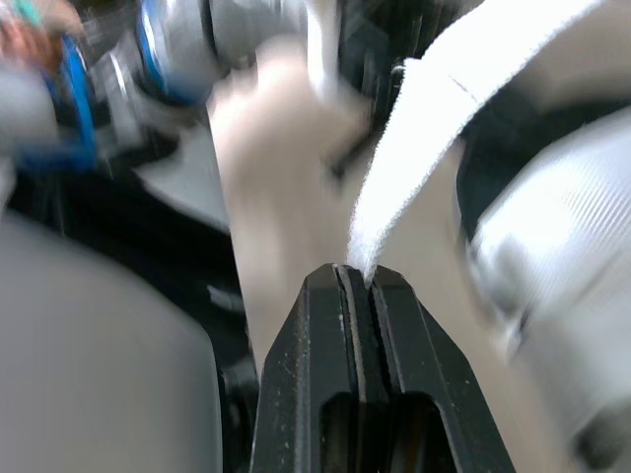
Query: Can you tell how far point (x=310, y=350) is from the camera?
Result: Depth: 6.2 cm.
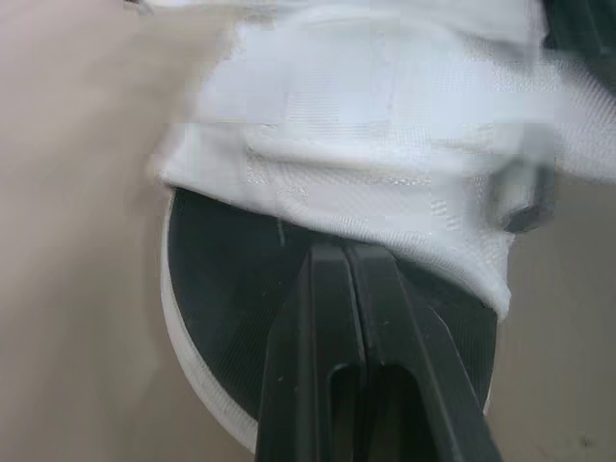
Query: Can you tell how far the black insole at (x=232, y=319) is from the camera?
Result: Depth: 9.2 cm.
